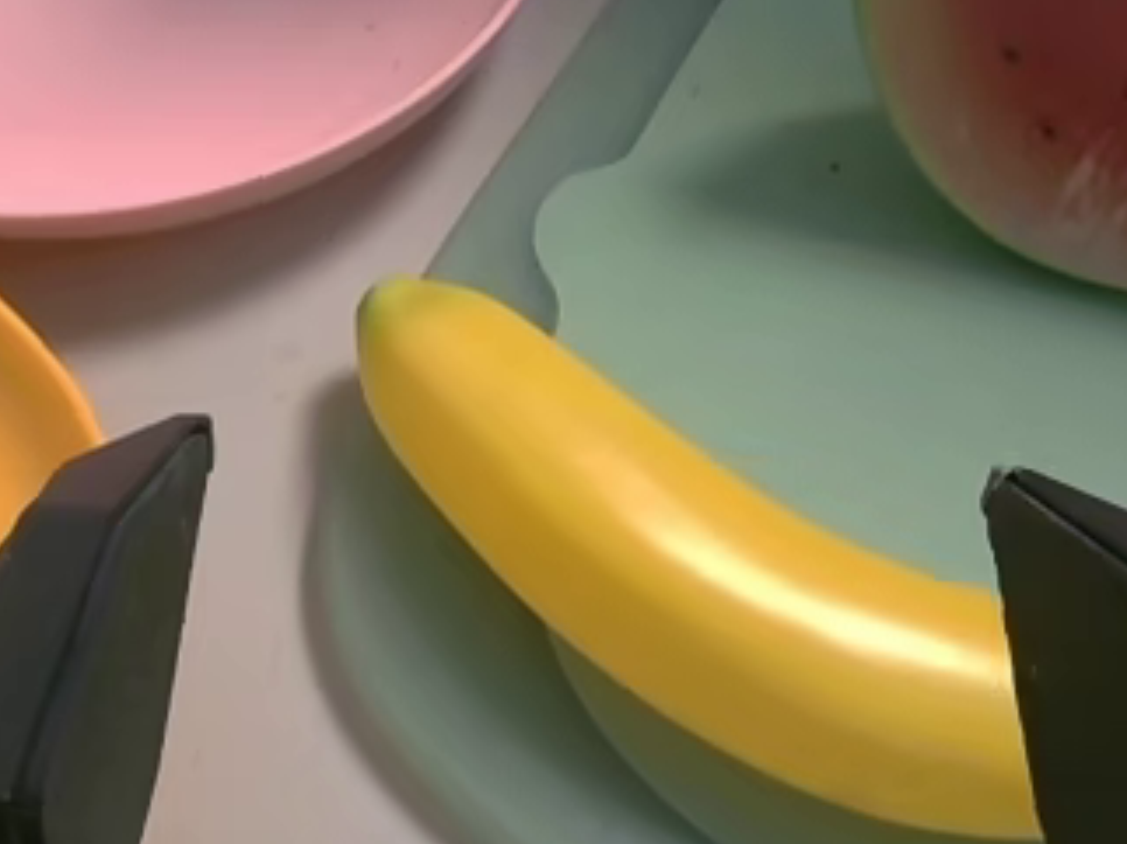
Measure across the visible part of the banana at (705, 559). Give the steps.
Actual size ≈ 3.5 cm
Opposite edges: (630, 688), (749, 486)
Size in pixels = √((749 − 630)² + (688 − 486)²) = 234 px
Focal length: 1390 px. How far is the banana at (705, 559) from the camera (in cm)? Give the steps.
Depth = focal length × actual size / size in pixels = 1390 × 3.5 / 234 = 20.8 cm
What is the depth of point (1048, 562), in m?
0.112
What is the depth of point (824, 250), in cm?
27.1
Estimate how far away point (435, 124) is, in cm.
29.1
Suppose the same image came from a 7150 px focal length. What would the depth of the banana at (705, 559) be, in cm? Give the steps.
Depth = focal length × actual size / size in pixels = 7150 × 3.5 / 234 = 106.9 cm
